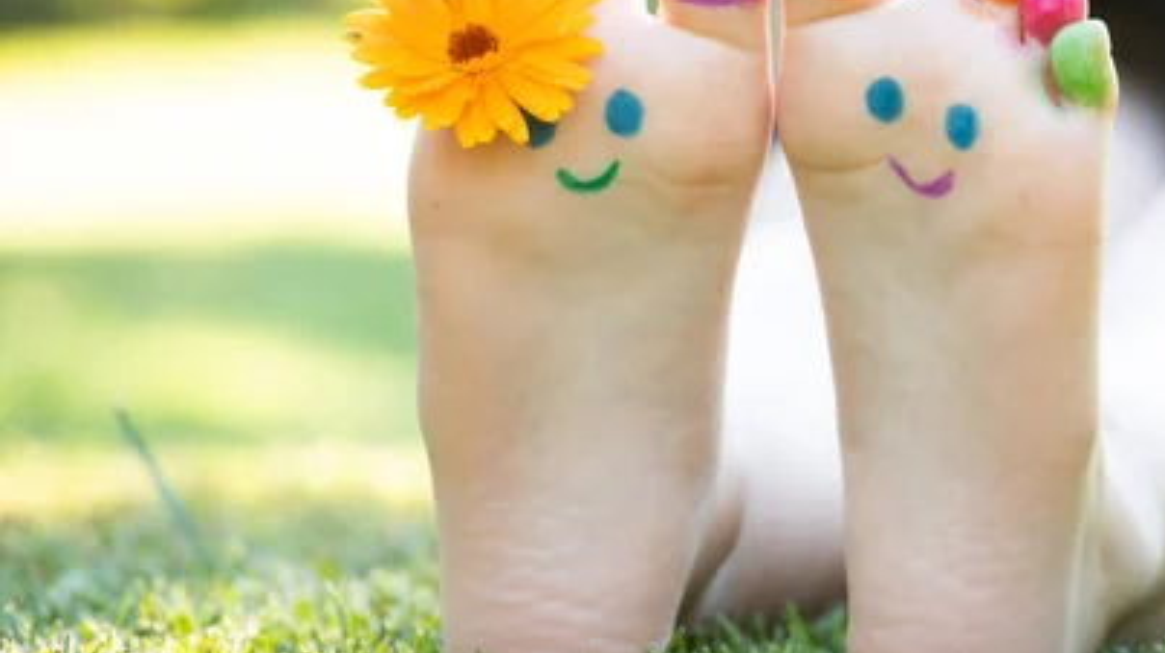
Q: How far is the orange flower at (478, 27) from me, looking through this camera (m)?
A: 0.756
